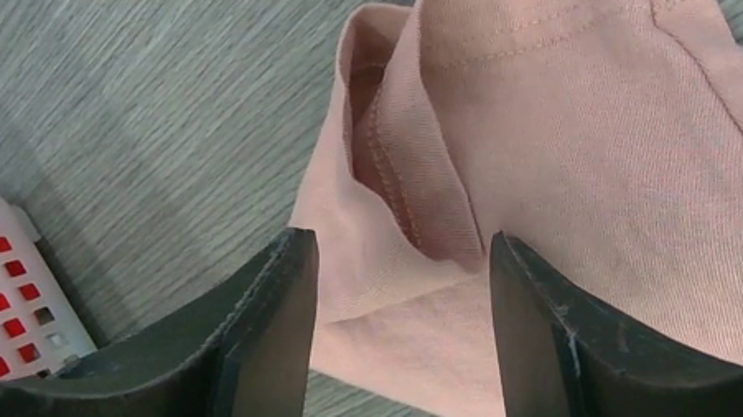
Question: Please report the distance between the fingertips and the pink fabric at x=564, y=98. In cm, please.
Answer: 5.0 centimeters

